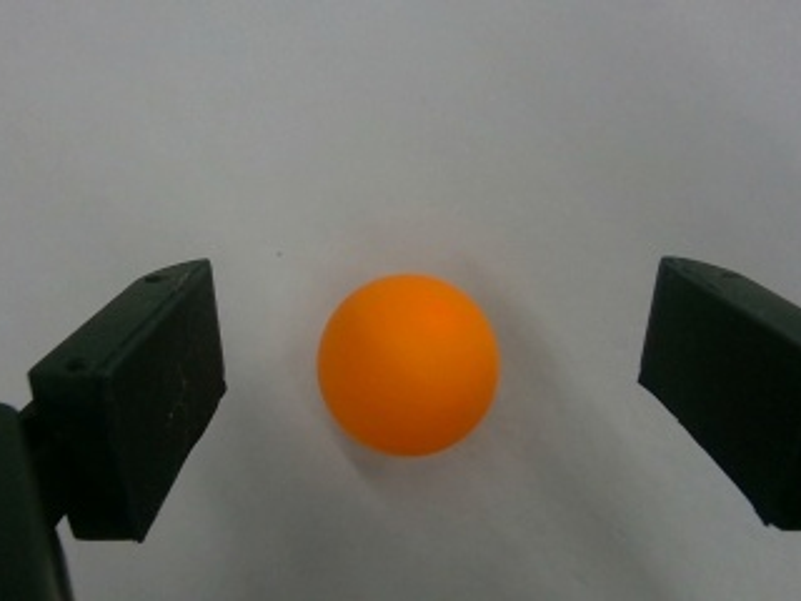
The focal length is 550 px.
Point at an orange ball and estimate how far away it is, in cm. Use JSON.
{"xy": [409, 349], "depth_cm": 11.0}
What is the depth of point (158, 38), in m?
0.161
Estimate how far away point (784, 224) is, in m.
0.152
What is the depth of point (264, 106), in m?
0.157
